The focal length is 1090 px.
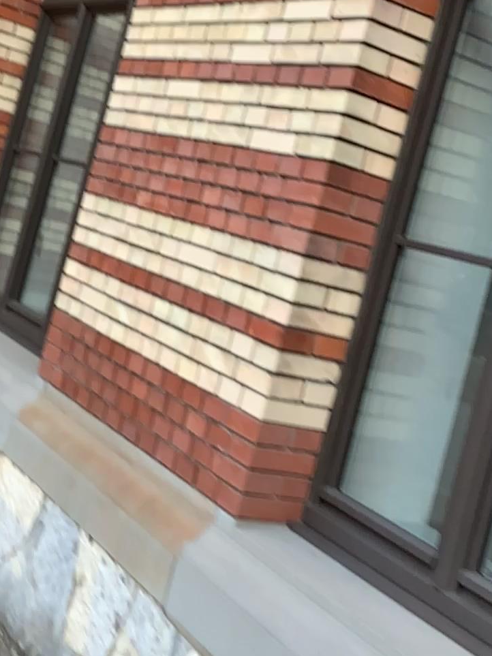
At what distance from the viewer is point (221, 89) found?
362cm

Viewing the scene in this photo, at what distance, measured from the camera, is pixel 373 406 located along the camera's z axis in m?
3.43

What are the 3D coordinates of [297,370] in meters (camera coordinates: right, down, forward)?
(0.15, 0.12, 3.18)

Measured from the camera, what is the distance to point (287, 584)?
2.91 meters

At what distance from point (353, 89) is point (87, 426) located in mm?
1615

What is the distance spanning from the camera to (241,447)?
3.25 metres

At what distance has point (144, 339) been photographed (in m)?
3.76

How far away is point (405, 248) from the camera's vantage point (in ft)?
10.9

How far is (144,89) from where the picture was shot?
13.3ft

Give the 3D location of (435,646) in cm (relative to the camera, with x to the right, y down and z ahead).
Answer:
(43, 72, 264)

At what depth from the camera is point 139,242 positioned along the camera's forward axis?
3.89 metres

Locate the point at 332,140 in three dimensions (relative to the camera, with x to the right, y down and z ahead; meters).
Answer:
(0.26, -0.54, 3.15)

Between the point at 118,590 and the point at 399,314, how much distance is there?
122 cm

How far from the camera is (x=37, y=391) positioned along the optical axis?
14.7 feet
